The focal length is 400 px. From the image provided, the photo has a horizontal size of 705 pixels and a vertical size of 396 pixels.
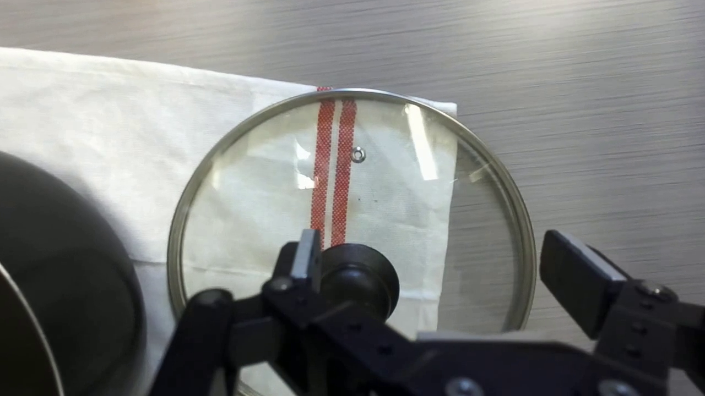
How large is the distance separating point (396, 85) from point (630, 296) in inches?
7.26

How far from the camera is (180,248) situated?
0.281 m

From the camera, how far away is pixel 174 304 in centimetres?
28.5

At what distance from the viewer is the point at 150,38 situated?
258 millimetres

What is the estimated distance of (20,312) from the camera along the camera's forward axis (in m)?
0.296

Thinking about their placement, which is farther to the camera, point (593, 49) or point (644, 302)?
point (593, 49)

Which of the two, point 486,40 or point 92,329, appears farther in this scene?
point 486,40

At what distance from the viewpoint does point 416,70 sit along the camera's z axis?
25.6 cm

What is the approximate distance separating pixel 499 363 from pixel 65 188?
0.886ft

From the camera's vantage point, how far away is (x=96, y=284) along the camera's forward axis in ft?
0.740

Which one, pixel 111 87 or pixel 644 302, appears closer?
pixel 644 302

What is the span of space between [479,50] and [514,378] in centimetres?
21.8

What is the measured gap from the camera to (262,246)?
280 millimetres

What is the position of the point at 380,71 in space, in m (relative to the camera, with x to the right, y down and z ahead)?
(0.017, -0.082, 0.257)

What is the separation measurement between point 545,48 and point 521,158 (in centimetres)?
6.9

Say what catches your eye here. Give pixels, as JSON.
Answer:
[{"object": "glass lid", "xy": [396, 208]}]

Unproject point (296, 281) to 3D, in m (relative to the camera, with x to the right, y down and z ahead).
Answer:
(-0.016, 0.024, 0.117)

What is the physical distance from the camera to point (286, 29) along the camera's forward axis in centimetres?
25.4
